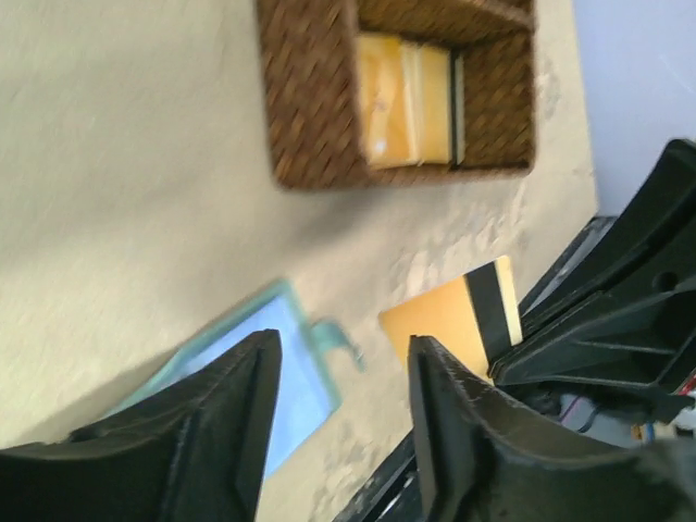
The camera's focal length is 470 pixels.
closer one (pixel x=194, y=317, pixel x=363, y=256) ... Pixel x=194, y=317
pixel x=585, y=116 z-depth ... 605mm
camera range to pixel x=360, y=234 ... 340mm
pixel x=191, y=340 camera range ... 258mm
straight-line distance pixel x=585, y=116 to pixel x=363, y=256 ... 443mm
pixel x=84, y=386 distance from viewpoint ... 224mm
